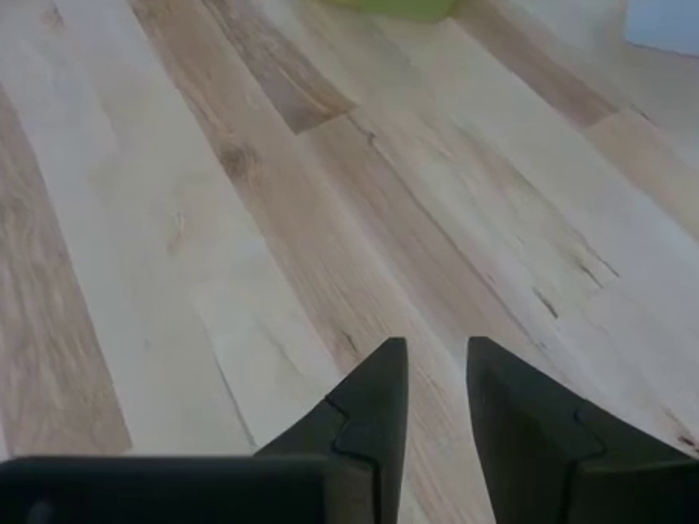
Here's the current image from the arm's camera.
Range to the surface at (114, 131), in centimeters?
approx. 30.2 cm
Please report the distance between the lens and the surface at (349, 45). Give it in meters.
approx. 0.318 m
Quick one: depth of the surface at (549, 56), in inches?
approx. 11.6 in
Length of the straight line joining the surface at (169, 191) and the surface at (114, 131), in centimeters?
approx. 6.2 cm
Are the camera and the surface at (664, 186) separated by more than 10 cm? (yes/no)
yes
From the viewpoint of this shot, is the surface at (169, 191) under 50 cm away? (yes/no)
yes
